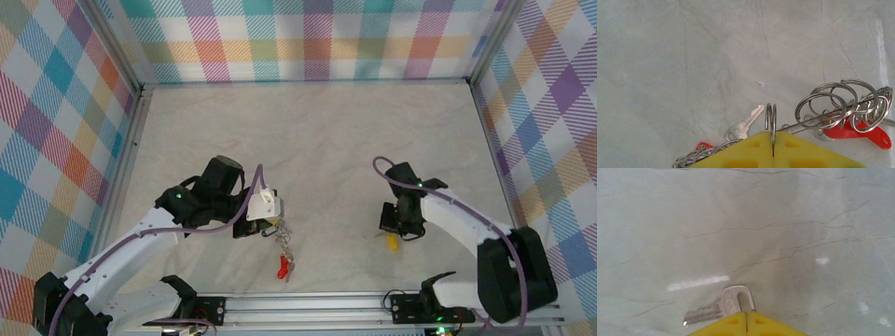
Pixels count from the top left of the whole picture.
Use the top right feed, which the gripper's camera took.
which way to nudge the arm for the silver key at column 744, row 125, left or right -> left
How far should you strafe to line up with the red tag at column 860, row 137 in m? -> right: 0.086
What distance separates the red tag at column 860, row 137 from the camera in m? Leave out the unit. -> 0.227
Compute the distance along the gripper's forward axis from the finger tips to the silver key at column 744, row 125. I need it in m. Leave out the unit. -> 0.124
